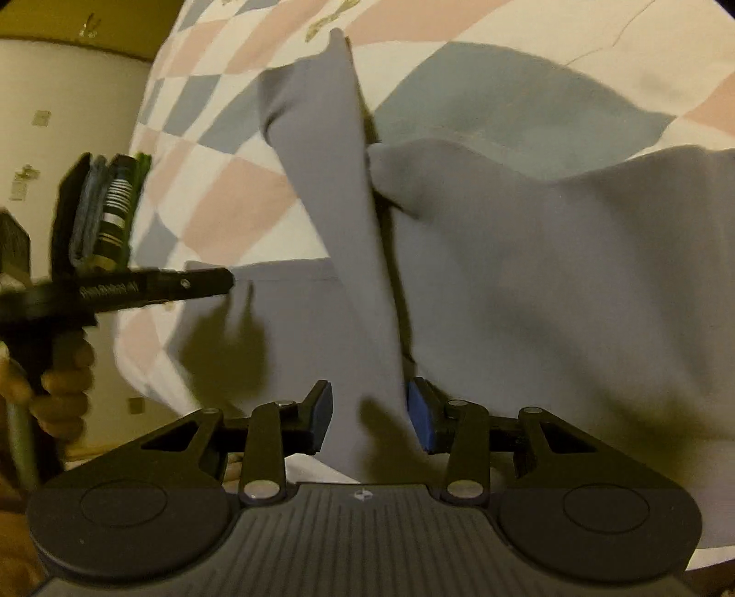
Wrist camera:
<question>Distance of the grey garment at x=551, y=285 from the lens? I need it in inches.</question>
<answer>5.3 in</answer>
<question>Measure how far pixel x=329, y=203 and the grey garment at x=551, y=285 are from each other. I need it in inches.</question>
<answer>5.6 in</answer>
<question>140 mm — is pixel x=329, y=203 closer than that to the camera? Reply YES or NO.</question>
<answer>NO</answer>
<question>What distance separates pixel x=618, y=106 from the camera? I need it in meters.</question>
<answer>0.113 m</answer>
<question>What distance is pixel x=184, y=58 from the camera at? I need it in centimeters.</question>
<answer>47.8 cm</answer>
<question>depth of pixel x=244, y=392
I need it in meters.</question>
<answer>0.267 m</answer>
